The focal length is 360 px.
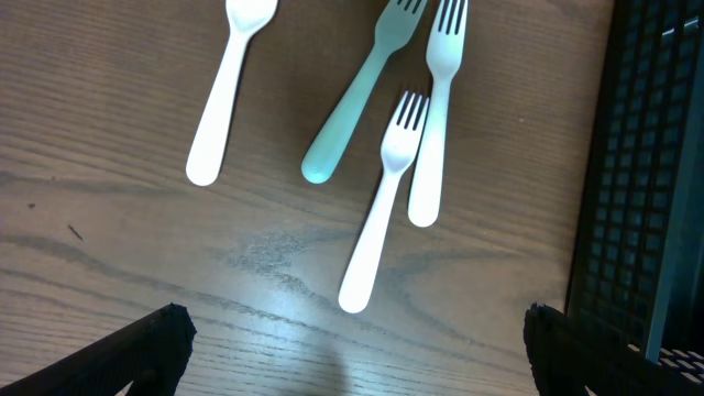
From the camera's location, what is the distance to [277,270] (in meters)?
0.26

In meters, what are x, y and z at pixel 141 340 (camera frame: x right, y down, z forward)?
(-0.046, 0.030, 0.076)

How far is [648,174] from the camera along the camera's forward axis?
20.9 cm

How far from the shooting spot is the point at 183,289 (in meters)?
0.26

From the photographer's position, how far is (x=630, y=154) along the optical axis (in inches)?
8.93

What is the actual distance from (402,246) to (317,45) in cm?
15.6

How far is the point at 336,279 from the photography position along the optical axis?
10.27 inches

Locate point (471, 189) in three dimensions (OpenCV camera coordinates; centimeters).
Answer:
(8.6, -0.7, 26.3)

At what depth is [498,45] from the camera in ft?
0.85

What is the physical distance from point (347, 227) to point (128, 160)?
0.526 feet

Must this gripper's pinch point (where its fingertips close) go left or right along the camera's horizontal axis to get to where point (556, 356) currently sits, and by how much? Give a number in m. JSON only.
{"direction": "right", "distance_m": 0.047}

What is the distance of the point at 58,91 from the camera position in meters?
0.24

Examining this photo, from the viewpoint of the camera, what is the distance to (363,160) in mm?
257

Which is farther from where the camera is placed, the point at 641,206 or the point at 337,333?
the point at 337,333

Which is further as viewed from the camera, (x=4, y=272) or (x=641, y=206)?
(x=4, y=272)

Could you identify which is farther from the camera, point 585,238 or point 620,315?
point 585,238

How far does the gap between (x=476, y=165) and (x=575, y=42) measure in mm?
118

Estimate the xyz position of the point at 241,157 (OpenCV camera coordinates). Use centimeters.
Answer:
(-8.0, -2.9, 25.2)

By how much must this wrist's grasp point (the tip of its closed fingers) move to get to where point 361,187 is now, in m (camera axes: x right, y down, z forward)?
(0.006, -0.042, 0.163)

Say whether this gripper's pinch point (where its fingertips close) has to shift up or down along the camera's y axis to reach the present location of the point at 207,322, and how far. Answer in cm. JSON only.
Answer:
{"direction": "down", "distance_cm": 5.6}

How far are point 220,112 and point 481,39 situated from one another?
7.62 inches

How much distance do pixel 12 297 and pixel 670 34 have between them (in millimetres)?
460

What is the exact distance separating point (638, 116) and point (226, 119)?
27.0 centimetres

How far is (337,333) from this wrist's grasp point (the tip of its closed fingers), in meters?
0.18

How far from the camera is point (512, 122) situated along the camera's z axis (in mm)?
263
